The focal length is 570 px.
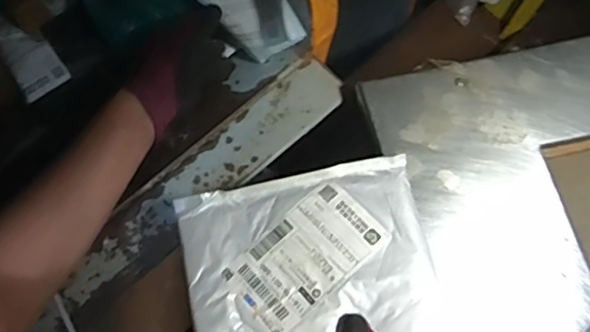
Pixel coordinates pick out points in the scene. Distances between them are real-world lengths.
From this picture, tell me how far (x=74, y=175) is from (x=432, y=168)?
13.29 inches

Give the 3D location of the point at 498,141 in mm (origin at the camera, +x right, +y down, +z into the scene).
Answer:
(200, -24, 590)

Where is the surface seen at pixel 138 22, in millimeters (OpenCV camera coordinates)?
(-178, -163, 631)

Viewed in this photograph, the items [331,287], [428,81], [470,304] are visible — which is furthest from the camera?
[428,81]

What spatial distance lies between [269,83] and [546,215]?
305mm

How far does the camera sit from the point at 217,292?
0.468m

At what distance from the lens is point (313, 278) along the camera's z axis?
47.1cm

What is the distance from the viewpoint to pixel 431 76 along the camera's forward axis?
1.993 ft

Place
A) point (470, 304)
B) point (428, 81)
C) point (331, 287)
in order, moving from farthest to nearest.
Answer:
point (428, 81), point (470, 304), point (331, 287)

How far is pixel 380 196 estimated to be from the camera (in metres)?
0.493

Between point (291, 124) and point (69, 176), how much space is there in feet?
0.809

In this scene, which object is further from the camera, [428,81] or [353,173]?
[428,81]

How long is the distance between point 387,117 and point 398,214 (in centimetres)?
13.3

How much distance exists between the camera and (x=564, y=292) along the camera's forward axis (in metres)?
0.544

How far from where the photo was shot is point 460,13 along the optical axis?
1.625 m

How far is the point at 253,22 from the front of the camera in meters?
0.614

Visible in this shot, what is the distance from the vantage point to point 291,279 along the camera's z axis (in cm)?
47.3

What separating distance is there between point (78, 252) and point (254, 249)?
0.481 feet

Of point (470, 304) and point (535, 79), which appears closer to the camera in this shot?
point (470, 304)

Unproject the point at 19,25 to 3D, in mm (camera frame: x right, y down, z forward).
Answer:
(-329, -168, 651)

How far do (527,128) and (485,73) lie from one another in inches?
2.78

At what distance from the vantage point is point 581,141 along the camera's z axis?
0.634m

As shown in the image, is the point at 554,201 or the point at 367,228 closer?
the point at 367,228
